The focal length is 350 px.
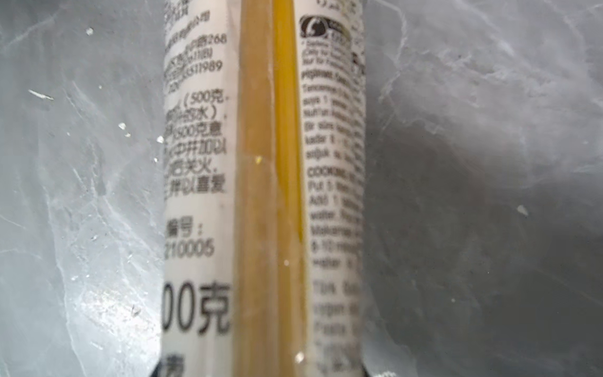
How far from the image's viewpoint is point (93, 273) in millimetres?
203

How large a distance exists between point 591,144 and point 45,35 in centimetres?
34.8

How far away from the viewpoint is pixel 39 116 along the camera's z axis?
209 millimetres

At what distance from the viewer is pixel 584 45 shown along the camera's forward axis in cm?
22.8

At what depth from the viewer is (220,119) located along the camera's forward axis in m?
0.076

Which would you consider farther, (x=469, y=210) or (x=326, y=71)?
(x=469, y=210)

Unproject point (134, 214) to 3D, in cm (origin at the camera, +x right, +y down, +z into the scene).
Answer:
(-10.2, 1.5, 20.7)

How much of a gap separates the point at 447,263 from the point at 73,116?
9.49 inches

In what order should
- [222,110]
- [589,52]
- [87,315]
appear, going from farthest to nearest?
[589,52] → [87,315] → [222,110]

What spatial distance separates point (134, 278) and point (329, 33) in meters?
0.179

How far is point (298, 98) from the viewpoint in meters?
0.078

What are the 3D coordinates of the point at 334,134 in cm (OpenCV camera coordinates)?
(0.7, -1.1, 7.8)

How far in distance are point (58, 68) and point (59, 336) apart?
158 millimetres

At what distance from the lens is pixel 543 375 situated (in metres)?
0.210

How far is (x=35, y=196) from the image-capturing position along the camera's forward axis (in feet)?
0.673

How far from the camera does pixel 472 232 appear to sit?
0.215m

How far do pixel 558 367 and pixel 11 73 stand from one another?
0.362 meters

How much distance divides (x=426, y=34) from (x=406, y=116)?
5.2 cm

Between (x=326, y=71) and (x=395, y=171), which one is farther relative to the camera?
(x=395, y=171)

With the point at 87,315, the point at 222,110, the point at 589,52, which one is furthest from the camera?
the point at 589,52

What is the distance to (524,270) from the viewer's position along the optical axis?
0.704 feet

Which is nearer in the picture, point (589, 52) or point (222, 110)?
point (222, 110)

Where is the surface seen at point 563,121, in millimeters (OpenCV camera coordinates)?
(149, -38, 223)
